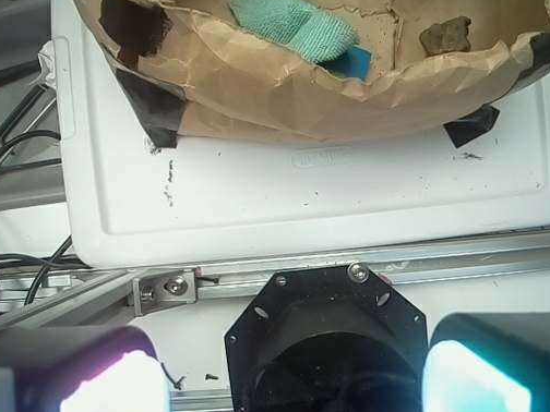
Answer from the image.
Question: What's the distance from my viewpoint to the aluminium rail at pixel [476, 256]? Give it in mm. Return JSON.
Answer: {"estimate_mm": 281}

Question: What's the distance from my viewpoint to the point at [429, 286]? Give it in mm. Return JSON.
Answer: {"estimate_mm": 282}

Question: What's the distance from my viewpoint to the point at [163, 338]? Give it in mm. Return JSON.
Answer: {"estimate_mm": 297}

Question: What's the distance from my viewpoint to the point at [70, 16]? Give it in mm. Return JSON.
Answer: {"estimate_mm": 319}

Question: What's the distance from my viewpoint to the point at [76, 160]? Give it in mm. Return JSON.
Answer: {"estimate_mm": 307}

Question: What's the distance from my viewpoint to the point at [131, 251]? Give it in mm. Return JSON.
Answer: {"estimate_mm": 299}

